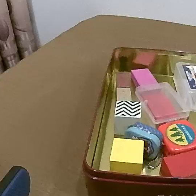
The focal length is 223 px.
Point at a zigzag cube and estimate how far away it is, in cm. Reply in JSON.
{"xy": [127, 110], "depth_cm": 24.5}
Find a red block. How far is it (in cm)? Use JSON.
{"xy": [192, 162], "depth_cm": 20.7}
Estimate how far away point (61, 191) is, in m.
0.20
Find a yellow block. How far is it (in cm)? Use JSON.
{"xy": [127, 155], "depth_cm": 19.6}
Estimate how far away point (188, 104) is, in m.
0.28
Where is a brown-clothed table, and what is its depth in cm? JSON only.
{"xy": [38, 133], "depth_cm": 26.2}
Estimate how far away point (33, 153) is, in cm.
23.6
